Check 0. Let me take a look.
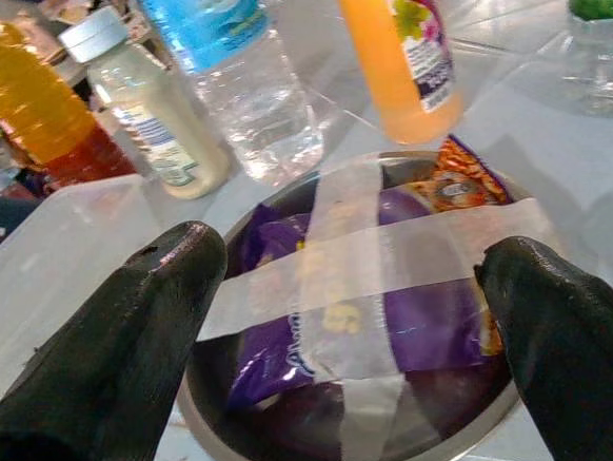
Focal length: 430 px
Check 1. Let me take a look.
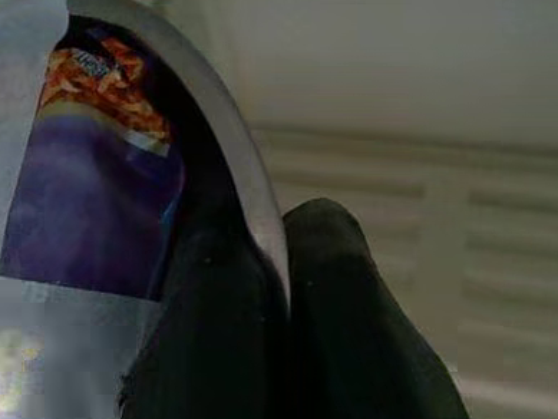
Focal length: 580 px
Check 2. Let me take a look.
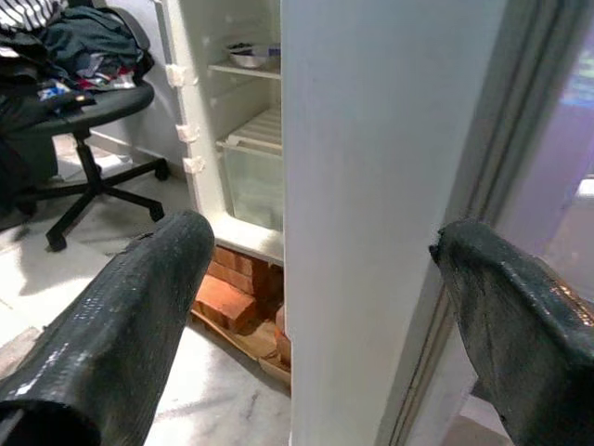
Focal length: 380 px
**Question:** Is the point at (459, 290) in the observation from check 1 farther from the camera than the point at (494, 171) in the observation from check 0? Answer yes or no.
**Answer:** yes

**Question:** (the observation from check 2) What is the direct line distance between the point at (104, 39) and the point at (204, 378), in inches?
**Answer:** 40.0 inches

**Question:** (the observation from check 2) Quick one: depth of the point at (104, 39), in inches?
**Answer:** 44.6 inches

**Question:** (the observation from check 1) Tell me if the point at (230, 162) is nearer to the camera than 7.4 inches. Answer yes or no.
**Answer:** yes

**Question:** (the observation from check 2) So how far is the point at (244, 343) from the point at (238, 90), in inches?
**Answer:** 24.1 inches

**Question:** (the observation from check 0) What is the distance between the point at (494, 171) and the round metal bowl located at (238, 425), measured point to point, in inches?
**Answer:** 5.7 inches

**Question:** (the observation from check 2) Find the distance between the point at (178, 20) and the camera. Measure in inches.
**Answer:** 26.9 inches

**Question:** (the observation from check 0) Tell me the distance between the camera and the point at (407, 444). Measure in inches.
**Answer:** 5.4 inches

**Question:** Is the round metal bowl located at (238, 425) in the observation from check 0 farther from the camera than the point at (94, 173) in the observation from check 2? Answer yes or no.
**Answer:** no

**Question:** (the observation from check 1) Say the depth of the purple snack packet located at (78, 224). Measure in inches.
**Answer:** 3.9 inches

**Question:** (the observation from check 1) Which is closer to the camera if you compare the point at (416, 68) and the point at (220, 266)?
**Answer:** the point at (220, 266)

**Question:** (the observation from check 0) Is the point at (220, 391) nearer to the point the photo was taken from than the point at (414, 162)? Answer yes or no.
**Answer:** yes

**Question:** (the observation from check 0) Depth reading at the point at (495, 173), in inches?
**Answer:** 7.1 inches

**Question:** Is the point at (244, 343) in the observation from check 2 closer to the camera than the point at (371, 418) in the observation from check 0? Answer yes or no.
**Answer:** no

